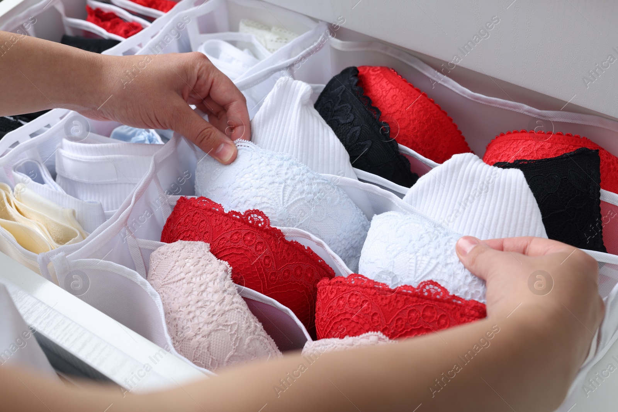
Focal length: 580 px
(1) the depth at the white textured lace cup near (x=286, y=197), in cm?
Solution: 47.0 cm
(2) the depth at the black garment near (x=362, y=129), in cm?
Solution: 52.9 cm
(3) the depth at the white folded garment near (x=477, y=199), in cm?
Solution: 45.5 cm
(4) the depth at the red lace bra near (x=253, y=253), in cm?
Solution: 44.8 cm
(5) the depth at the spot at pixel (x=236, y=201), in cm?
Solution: 48.2 cm
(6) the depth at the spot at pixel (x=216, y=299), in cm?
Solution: 42.8 cm
